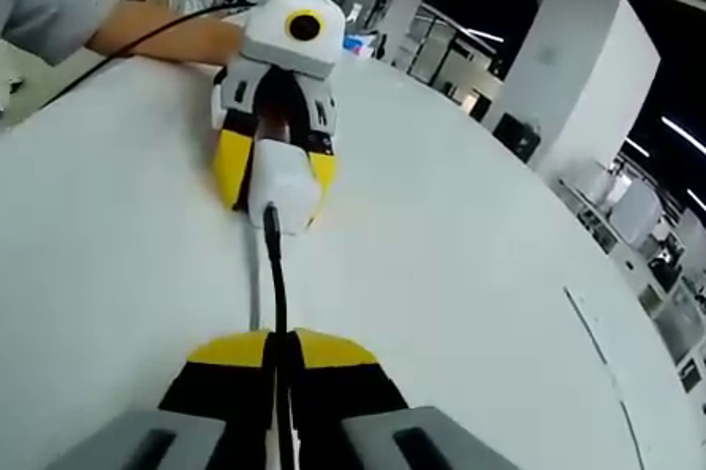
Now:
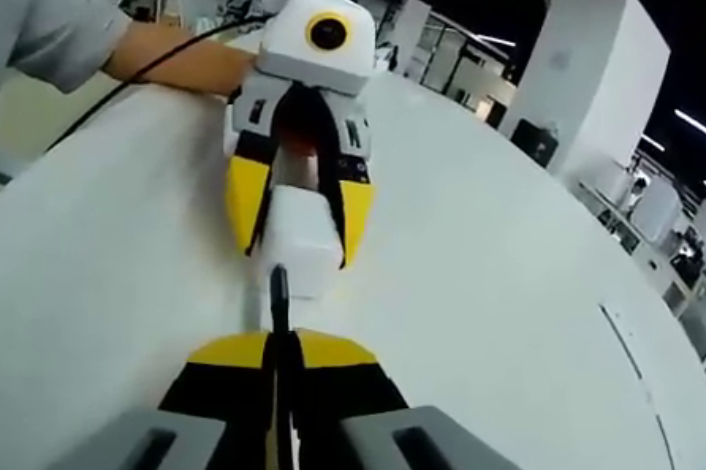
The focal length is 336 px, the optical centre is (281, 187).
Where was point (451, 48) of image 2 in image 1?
[441, 40]
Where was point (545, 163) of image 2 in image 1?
[526, 158]
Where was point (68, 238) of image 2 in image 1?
[59, 190]
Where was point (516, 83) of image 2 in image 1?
[502, 78]
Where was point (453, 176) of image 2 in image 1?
[429, 159]
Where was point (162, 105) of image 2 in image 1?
[150, 76]
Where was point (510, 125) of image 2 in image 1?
[493, 119]
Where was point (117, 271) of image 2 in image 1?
[104, 220]
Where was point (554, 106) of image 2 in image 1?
[539, 103]
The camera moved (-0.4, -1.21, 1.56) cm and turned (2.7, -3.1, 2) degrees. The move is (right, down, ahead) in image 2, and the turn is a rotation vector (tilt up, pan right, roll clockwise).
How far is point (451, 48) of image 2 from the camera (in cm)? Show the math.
Same point in image 1: (441, 40)
Lens distortion: too large to triangulate
Estimated depth: about 526.8 cm
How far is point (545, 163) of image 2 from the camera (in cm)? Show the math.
Same point in image 1: (526, 158)
Lens distortion: too large to triangulate
Estimated depth: about 218.7 cm
